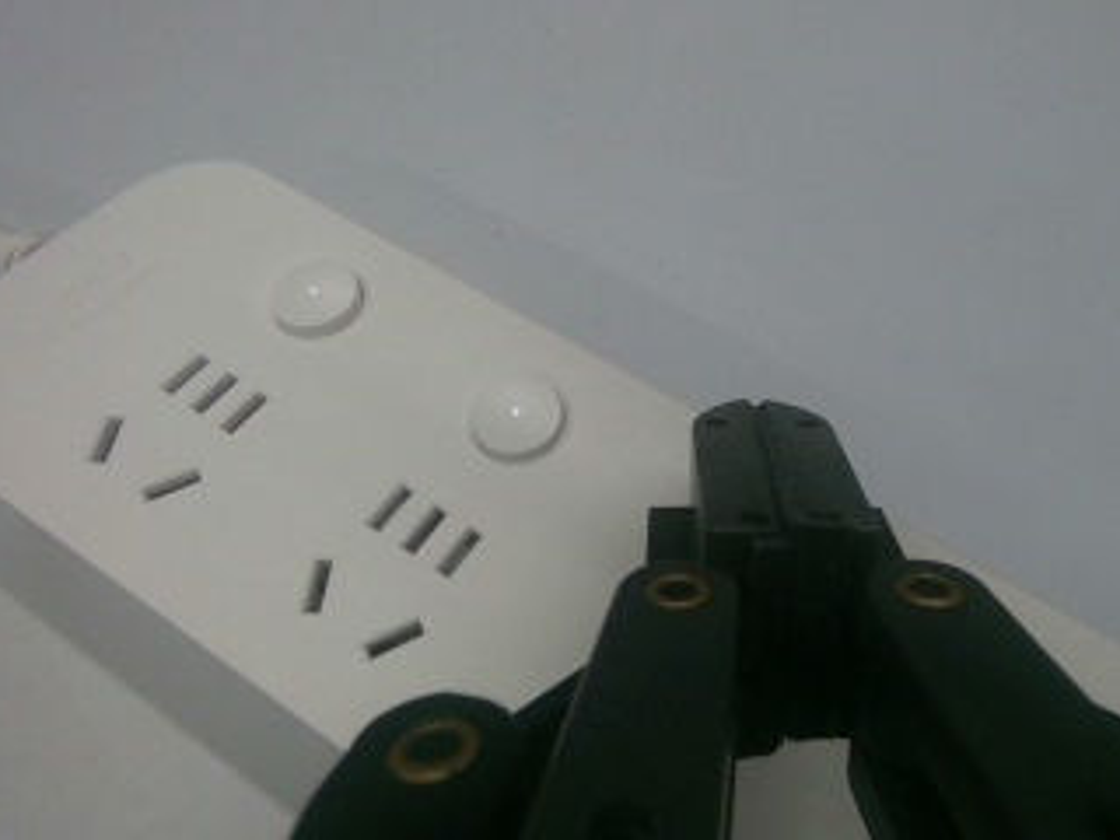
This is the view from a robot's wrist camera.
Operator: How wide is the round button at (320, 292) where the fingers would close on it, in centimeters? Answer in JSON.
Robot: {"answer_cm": 1.5}
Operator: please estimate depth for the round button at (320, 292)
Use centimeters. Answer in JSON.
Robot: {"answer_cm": 12.5}
